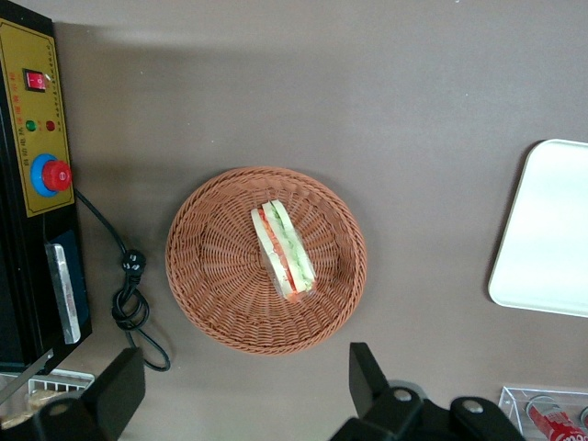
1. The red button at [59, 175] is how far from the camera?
About 19.3 inches.
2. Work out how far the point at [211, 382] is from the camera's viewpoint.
Somewhere near 25.3 inches.
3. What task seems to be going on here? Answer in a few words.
Robot handling a sandwich
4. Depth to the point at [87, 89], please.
20.3 inches, roughly.
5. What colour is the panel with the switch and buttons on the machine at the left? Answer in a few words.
Yellow
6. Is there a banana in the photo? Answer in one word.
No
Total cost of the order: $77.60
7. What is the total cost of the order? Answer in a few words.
$77.60
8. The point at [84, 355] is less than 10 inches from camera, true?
No.
